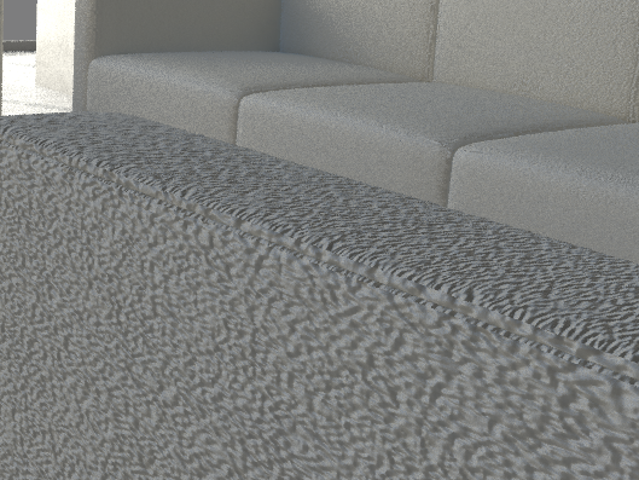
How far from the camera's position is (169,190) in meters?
0.38

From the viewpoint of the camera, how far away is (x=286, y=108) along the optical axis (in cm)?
208

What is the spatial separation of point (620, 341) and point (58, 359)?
258 mm

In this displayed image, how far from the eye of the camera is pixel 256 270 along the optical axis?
1.14 feet

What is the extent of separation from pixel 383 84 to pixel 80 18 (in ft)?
2.53

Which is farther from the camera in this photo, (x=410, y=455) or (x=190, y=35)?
(x=190, y=35)

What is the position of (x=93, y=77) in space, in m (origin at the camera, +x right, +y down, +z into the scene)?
(-0.54, -0.39, 2.56)

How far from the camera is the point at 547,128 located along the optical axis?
6.58 ft

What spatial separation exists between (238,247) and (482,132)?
5.20 feet

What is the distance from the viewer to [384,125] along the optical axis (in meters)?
1.91

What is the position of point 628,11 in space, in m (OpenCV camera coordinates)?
(0.64, -0.47, 2.17)

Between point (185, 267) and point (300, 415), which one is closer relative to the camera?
point (300, 415)

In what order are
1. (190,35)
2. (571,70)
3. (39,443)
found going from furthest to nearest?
(190,35)
(571,70)
(39,443)

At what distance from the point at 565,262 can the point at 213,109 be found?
6.42 feet

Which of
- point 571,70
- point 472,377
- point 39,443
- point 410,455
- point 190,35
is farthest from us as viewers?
point 190,35

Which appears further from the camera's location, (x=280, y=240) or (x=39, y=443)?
(x=39, y=443)

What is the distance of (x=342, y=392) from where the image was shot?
1.07ft

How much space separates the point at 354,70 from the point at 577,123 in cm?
66

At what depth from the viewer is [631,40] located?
218 centimetres

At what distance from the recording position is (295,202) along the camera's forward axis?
37 cm

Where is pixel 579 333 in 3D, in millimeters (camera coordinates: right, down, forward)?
(65, 23, 269)

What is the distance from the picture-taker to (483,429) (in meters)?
0.29

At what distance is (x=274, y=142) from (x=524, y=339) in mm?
1851
